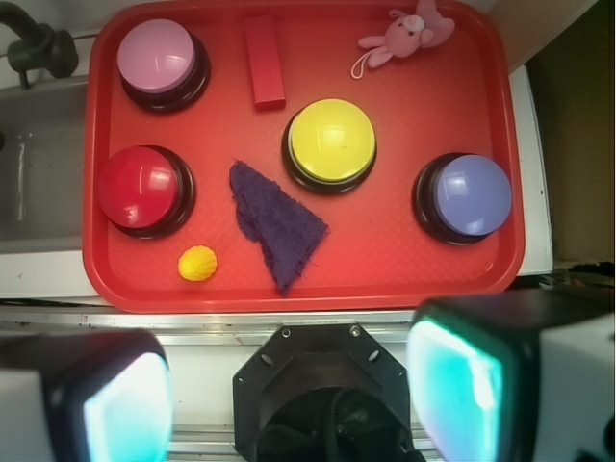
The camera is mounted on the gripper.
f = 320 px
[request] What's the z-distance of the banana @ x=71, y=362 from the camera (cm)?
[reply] banana not visible
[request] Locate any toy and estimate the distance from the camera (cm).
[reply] x=196, y=263, 26 centimetres
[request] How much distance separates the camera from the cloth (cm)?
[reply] 28
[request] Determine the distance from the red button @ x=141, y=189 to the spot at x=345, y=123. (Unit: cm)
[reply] 18
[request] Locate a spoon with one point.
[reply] spoon not found
